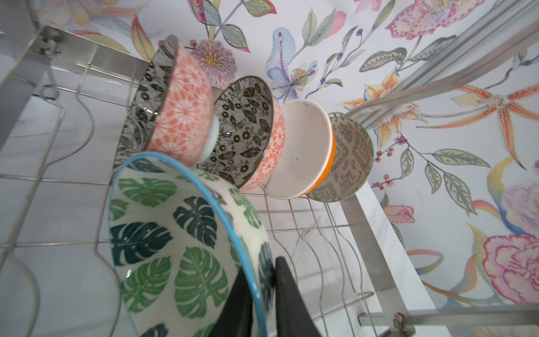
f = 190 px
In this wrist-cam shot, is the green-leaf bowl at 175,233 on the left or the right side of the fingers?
Left, I think.

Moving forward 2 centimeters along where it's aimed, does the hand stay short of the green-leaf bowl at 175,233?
yes

